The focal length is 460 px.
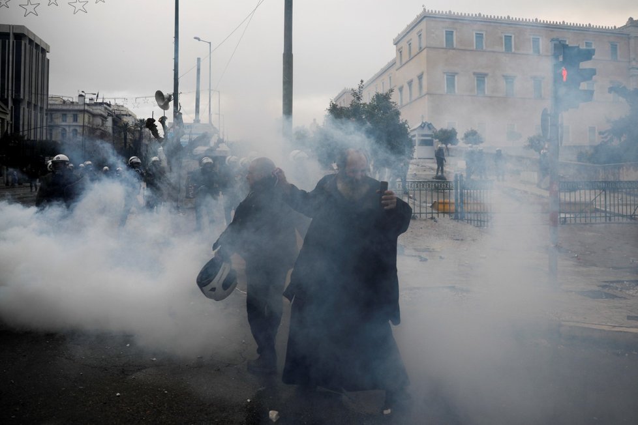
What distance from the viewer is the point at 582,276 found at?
6824mm

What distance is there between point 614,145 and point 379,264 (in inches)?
954

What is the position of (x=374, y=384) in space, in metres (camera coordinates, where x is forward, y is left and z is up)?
(3.01, -0.36, -1.12)

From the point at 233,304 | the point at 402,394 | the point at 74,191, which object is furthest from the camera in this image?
the point at 74,191

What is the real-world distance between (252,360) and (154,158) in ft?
32.0

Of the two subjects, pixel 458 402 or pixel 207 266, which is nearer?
pixel 458 402

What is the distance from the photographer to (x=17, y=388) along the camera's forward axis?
122 inches

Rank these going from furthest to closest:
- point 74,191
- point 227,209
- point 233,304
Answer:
point 227,209 > point 74,191 > point 233,304

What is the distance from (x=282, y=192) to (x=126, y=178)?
24.2 ft

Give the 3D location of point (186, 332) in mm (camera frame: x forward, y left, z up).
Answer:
(4223, 1207, -1100)

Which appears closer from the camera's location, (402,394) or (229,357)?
(402,394)

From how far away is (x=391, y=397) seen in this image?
2.94m

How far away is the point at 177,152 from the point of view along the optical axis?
13820mm

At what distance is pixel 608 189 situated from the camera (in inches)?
512

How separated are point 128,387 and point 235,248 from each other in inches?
48.7

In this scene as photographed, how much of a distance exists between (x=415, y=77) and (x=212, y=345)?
3784cm

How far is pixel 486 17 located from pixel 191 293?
1030 inches

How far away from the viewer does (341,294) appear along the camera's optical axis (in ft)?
10.3

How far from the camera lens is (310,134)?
9836 millimetres

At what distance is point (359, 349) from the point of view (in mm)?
3094

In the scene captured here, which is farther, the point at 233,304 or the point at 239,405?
the point at 233,304

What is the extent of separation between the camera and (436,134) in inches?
1038

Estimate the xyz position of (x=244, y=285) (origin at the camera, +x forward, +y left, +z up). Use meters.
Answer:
(6.11, 0.99, -0.96)
